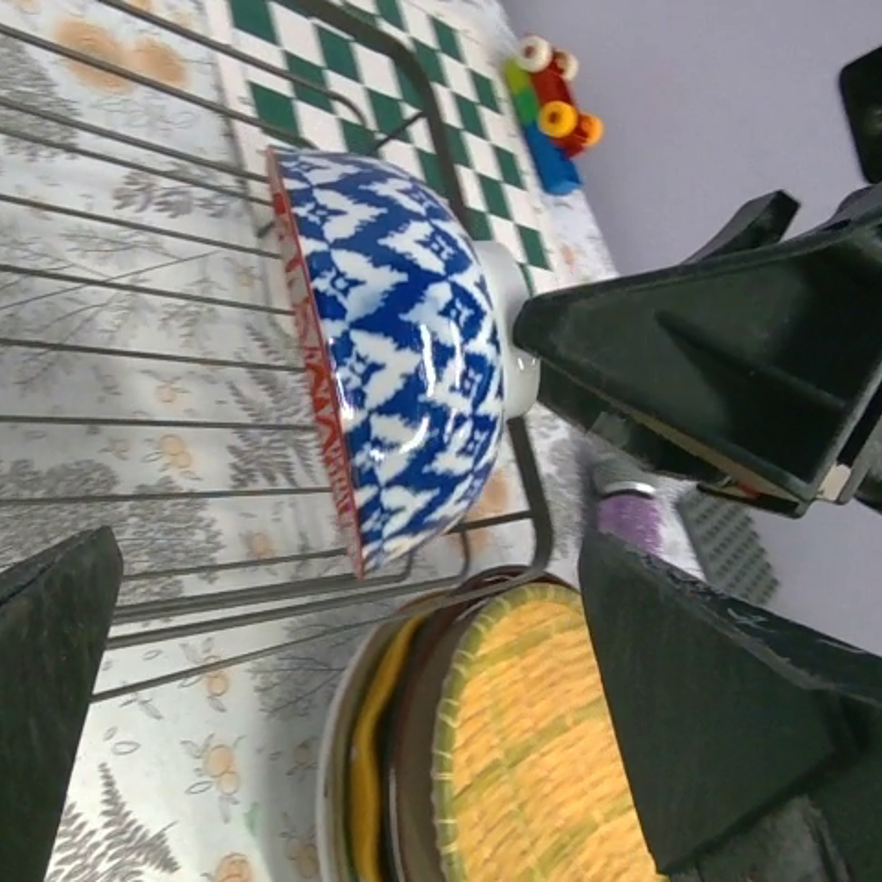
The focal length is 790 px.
In the photo, the blue patterned bowl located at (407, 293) is found to the right of the gripper.
Centering the tool tip on the yellow woven-look plate located at (537, 818) calls for a sideways translation of 8.2 centimetres right.
Counting only the direction the gripper points, the blue patterned bowl is ahead of the jaw tips by 4.9 centimetres.
